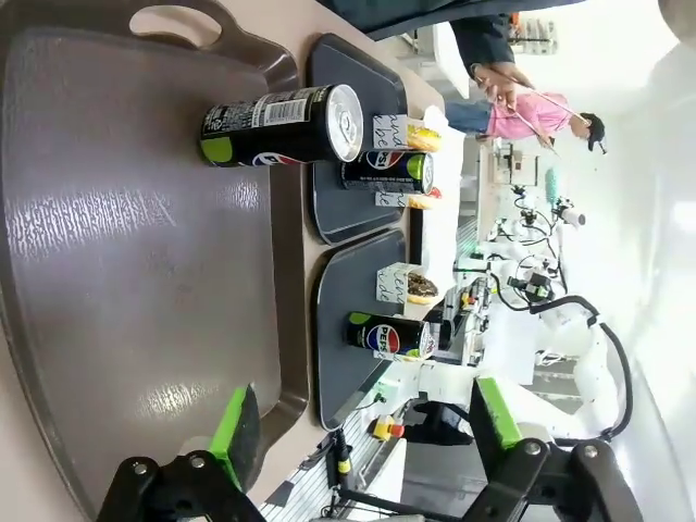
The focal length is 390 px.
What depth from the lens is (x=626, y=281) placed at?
3.50 meters

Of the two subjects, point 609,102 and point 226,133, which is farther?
point 609,102

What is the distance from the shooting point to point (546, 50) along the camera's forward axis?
3.44 meters

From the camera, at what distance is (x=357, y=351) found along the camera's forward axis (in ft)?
2.00

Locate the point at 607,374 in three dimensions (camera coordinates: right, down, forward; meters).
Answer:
(0.725, 0.303, 0.908)

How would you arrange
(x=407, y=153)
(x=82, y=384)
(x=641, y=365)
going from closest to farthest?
(x=82, y=384) < (x=407, y=153) < (x=641, y=365)

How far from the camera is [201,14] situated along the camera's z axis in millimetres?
251

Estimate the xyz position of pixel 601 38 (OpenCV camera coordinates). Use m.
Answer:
(2.559, -2.292, 2.902)

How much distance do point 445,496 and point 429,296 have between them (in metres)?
3.38

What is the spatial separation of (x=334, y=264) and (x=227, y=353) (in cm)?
20.9

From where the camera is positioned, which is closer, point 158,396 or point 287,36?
point 158,396

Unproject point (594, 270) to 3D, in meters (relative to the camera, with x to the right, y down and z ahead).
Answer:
(2.897, 0.047, 4.022)

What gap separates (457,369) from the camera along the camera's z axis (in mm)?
1040

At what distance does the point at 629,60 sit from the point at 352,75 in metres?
4.01

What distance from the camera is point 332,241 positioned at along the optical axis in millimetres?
494

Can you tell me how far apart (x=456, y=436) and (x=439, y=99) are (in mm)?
2783

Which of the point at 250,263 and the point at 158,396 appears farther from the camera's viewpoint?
the point at 250,263

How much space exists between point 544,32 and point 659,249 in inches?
100.33

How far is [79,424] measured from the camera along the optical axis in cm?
20.2

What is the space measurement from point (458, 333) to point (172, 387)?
2.65 metres

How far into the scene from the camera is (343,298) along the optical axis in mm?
546

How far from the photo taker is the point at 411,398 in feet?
3.56

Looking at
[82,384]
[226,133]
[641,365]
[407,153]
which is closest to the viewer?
[82,384]
